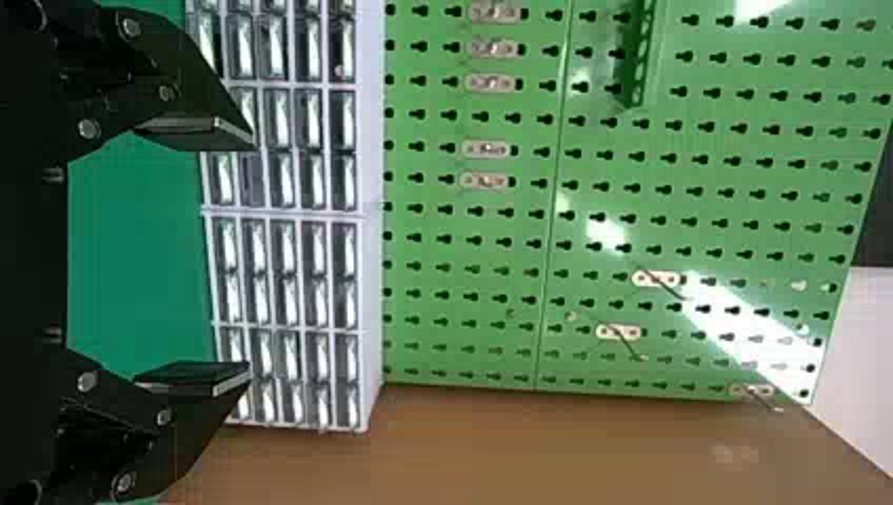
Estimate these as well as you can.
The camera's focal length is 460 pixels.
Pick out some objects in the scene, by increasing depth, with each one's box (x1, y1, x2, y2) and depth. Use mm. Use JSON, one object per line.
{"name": "green metal pegboard", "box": [385, 0, 893, 402], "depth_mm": 795}
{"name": "pegboard hook", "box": [634, 265, 687, 301], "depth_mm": 834}

